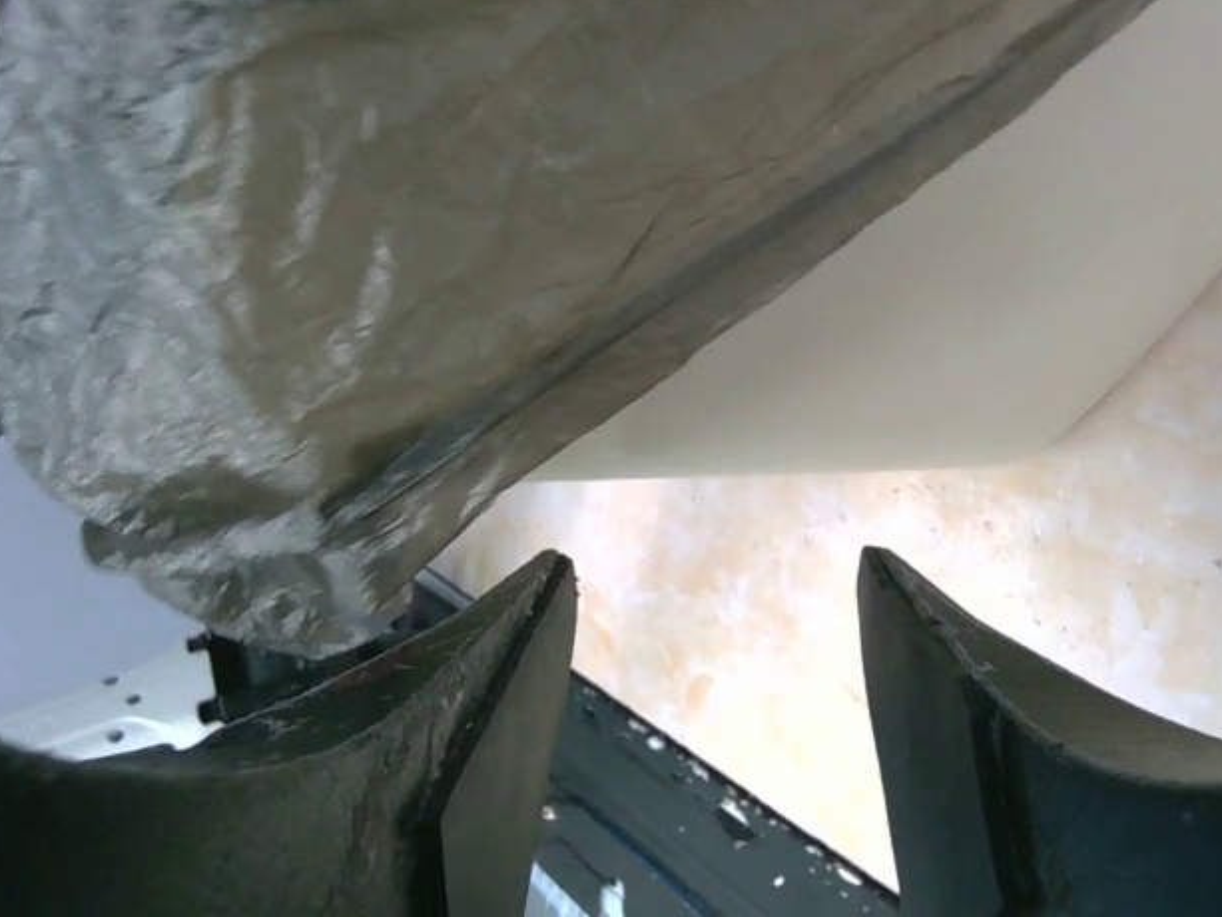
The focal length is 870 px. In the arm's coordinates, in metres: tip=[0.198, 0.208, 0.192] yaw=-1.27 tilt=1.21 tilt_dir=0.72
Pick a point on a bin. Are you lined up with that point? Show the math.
Bin: at (1009, 300)
Where the gripper would land, going straight down: (715, 563)
Error right in the image ≈ 0.018 m
Error up in the image ≈ 0.060 m
Image right, in the arm's axes = (cos(yaw), sin(yaw)) = (cos(-1.27), sin(-1.27)) = (0.296, -0.955)
Image up, in the arm's axes = (-sin(yaw), cos(yaw)) = (0.955, 0.296)
Move = error right × image right + error up × image up = 0.018 × (0.296, -0.955) + 0.060 × (0.955, 0.296) = (0.063, 0.001) m
New position = tip + move = (0.198, 0.208) + (0.063, 0.001) = (0.261, 0.209) m
Distance to move = √(0.063² + 0.001²) = 0.063 m
Lined up (within 0.02 m)? 0.063 ≥ 0.02, so no
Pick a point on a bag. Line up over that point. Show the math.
Bag: at (351, 260)
Where the gripper would land, going straight down: (715, 563)
Error right in the image ≈ 0.023 m (as if seen from straight overhead; perspective puts the point's pixel left of the landing spot)
Error up in the image ≈ 0.028 m
Image right, in the arm's axes = (cos(yaw), sin(yaw)) = (cos(-1.27), sin(-1.27)) = (0.296, -0.955)
Image up, in the arm's axes = (-sin(yaw), cos(yaw)) = (0.955, 0.296)
Move = error right × image right + error up × image up = 0.023 × (0.296, -0.955) + 0.028 × (0.955, 0.296) = (0.034, -0.014) m
New position = tip + move = (0.198, 0.208) + (0.034, -0.014) = (0.232, 0.194) m
Distance to move = √(0.034² + (-0.014)²) = 0.037 m
Lined up already (within 0.02 m)? 0.037 ≥ 0.02, so no
